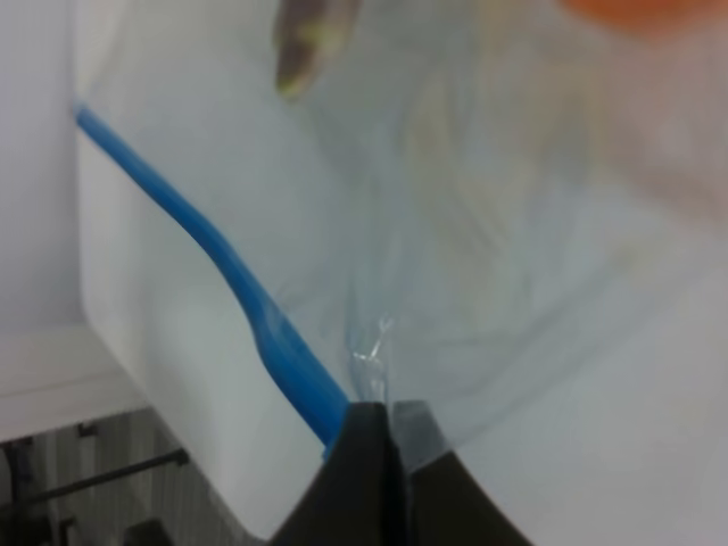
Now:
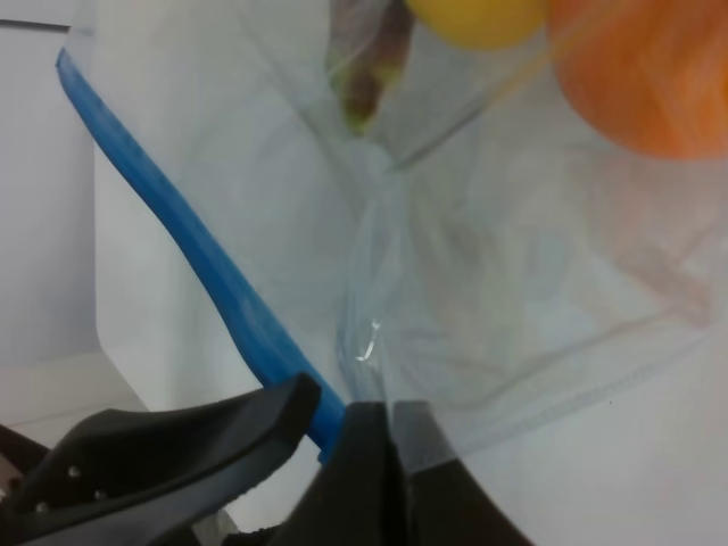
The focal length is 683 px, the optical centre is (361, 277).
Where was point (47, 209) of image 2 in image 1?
[32, 176]
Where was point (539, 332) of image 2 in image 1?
[526, 305]
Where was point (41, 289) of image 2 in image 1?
[26, 258]
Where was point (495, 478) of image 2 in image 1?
[478, 454]
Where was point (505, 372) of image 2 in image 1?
[491, 346]
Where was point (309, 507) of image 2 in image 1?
on the gripper
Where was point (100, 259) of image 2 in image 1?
[87, 229]
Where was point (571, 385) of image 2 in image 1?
[558, 359]
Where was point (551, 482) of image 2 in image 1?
[534, 459]
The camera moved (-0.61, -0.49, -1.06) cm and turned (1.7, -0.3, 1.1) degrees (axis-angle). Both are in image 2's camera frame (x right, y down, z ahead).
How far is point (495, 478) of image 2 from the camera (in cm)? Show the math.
Match in image 1: (478, 454)
Lens distortion: small
Without the rotation = (478, 454) rotated by (-1.7, 0.3, -1.1) degrees = (486, 474)
Parallax in x = 486 - 495 = -9 px, too small to triangulate
Depth ≈ 33.7 cm
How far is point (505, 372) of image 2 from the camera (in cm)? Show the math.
Match in image 1: (491, 346)
Lens distortion: small
Without the rotation = (491, 346) rotated by (-1.7, 0.3, -1.1) degrees = (497, 364)
Parallax in x = 497 - 505 = -8 px, too small to triangulate
Depth ≈ 31.2 cm
